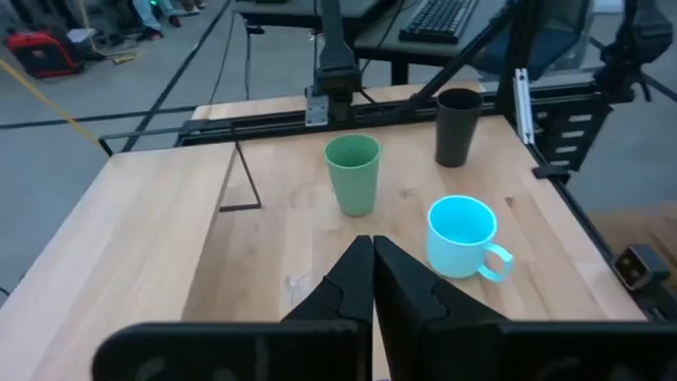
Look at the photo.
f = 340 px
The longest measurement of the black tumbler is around 0.139 m.
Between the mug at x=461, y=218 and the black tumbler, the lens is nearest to the mug.
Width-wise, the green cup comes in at 0.070 m.
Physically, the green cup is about 0.135 m in length.
